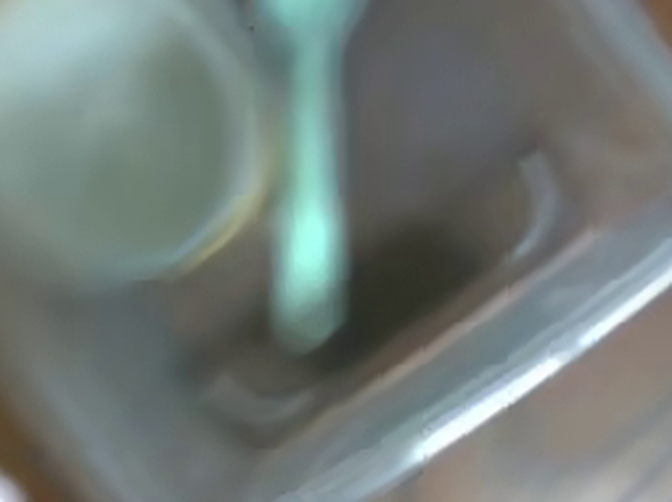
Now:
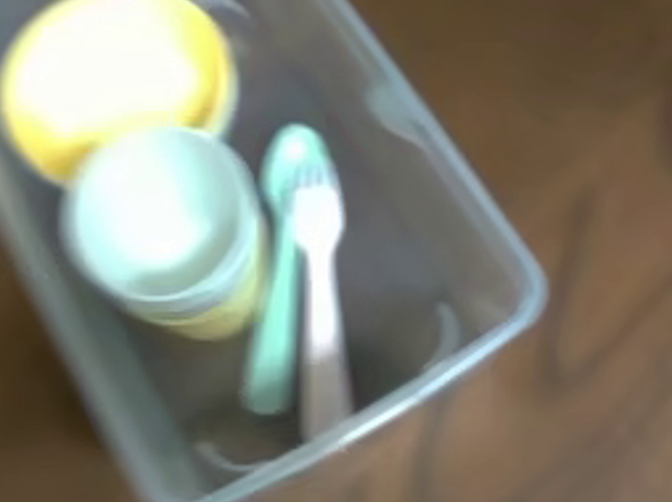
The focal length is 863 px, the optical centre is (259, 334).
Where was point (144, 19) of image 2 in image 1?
out of view
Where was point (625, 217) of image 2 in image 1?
out of view
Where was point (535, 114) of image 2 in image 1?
out of view
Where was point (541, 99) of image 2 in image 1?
out of view
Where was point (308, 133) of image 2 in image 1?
out of view
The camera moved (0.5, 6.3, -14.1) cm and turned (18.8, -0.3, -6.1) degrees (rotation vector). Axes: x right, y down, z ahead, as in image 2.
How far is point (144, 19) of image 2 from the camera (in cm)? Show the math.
Match in image 1: out of view, so can't triangulate
Estimated depth ~ 46.2 cm
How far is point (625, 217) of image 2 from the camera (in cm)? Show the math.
Match in image 1: out of view, so can't triangulate
Estimated depth ~ 45.2 cm
